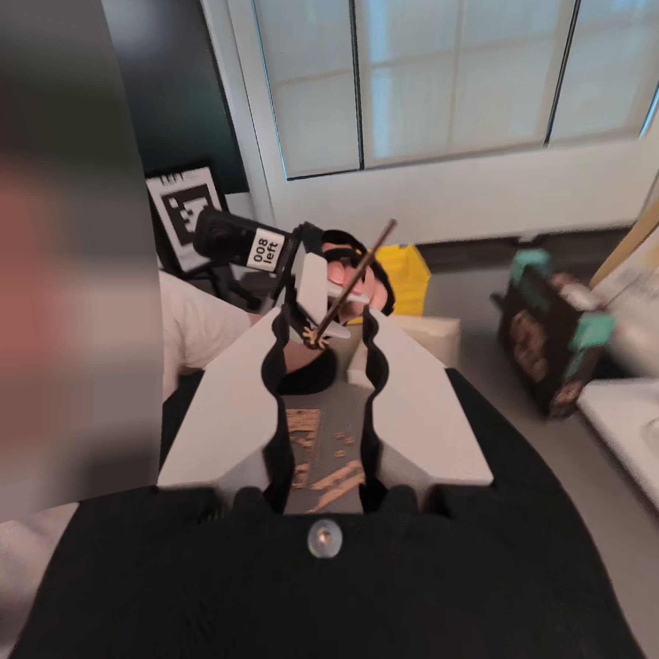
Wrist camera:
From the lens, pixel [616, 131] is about 96.1 in away.
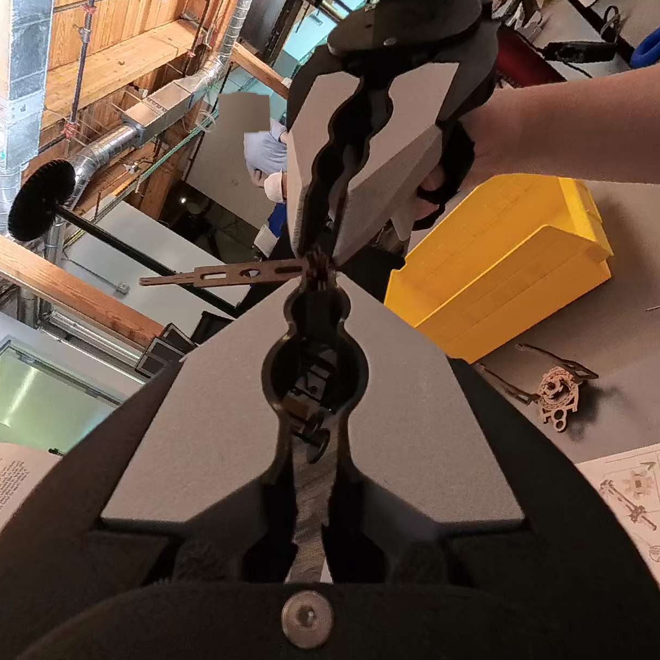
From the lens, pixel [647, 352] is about 14.6 in away.
